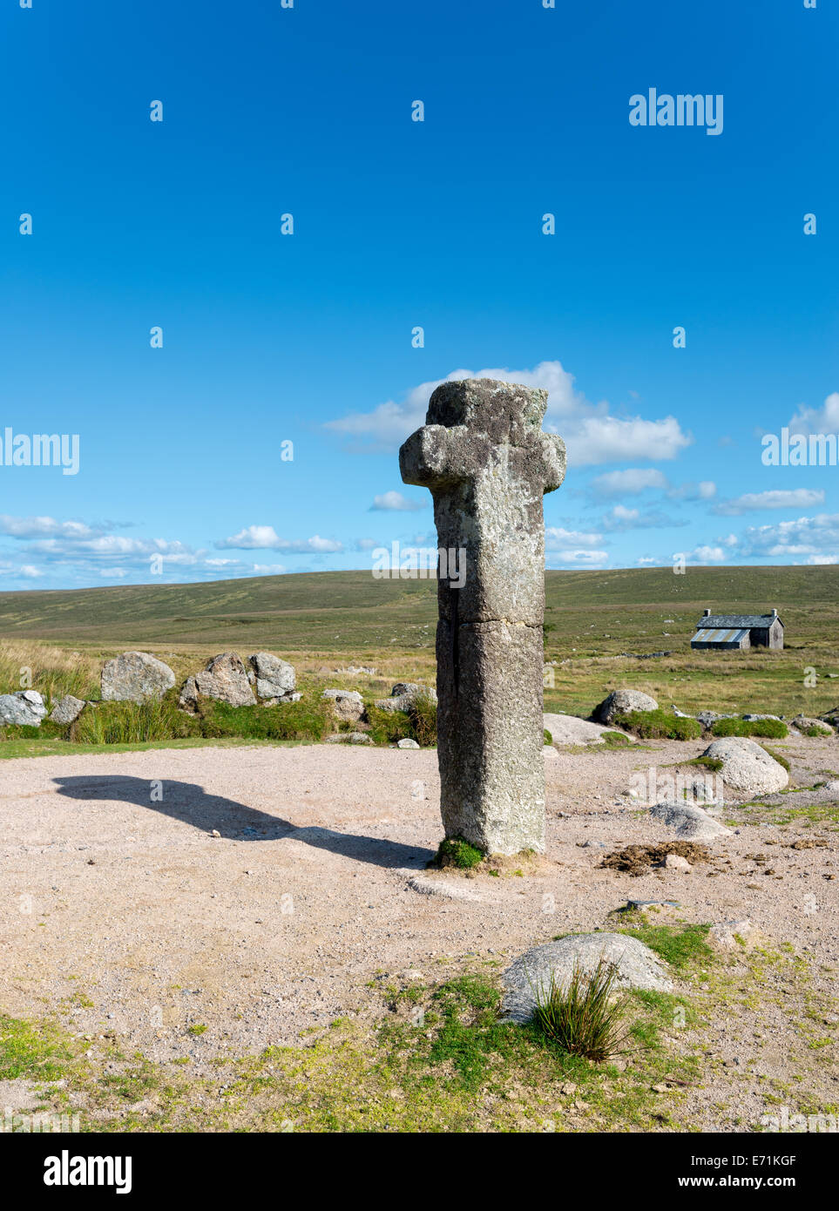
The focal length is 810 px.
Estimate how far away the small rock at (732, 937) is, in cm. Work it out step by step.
Opposite edges: (710, 935), (755, 929)
Physical size ≈ 36.4 cm
Size in pixels = sqrt((755 - 710)^2 + (935 - 929)^2) = 45 px
Distance = focal length * physical size / size in pixels = 810 * 36.4 / 45 = 655.2 cm
